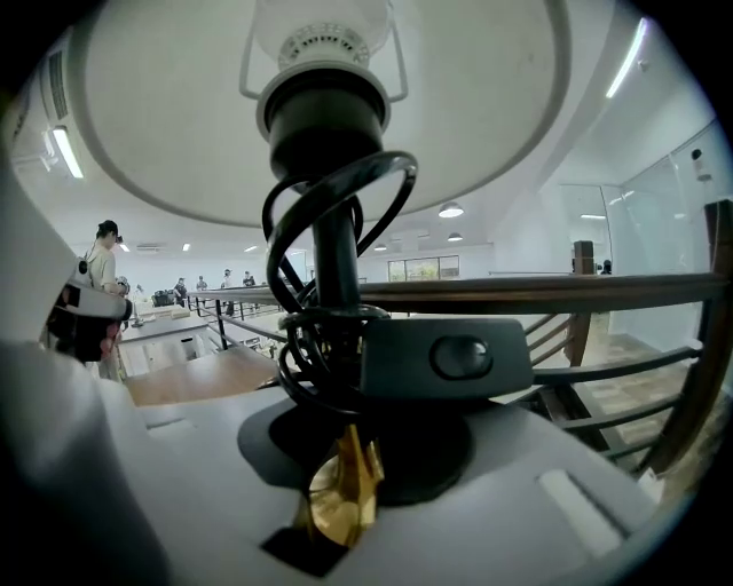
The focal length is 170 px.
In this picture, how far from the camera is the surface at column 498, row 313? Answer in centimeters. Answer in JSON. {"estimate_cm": 31.3}
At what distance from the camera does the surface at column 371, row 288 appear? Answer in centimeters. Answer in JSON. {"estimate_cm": 45.0}
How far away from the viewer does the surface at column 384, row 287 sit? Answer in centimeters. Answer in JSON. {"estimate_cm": 43.4}
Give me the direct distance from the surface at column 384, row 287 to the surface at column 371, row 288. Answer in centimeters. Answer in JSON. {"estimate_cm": 3.5}
